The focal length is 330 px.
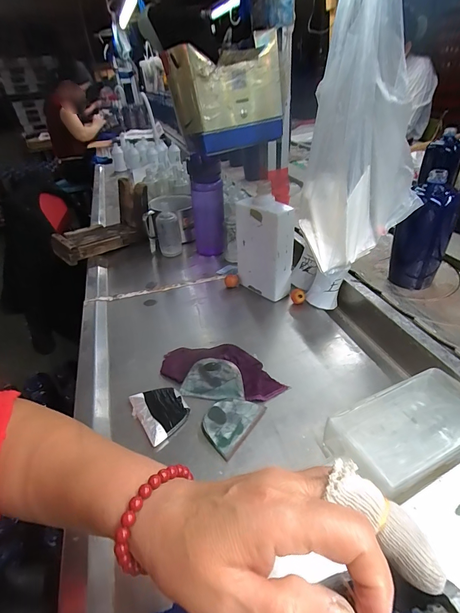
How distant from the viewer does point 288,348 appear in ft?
1.734

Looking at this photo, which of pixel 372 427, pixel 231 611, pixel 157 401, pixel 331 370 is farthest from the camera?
pixel 331 370

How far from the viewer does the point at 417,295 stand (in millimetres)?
580

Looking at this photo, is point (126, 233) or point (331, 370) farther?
point (126, 233)

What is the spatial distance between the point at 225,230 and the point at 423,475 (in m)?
0.600

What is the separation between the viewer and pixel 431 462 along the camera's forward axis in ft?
1.041

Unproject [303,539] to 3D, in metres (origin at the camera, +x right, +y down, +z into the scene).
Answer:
(0.032, 0.102, 0.145)

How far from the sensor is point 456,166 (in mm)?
784

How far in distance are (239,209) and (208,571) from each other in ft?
1.755

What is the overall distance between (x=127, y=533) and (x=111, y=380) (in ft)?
1.071

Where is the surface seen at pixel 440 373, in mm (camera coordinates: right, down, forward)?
(261, 83, 412)

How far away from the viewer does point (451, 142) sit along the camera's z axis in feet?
2.565

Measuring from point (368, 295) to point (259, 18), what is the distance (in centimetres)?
46.7

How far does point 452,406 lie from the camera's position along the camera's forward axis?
0.369 metres

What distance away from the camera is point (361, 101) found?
1.135 feet

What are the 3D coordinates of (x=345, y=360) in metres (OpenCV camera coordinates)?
(0.173, 0.081, 0.498)

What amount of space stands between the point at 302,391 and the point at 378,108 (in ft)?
1.155

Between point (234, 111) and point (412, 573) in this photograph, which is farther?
point (234, 111)

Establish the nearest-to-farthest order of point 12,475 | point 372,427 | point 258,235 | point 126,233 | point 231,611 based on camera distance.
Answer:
point 231,611, point 12,475, point 372,427, point 258,235, point 126,233

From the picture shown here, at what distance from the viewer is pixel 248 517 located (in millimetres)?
153

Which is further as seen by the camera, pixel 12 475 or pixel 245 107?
pixel 245 107

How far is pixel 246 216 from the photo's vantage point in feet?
1.924

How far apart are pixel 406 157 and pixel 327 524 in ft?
1.425
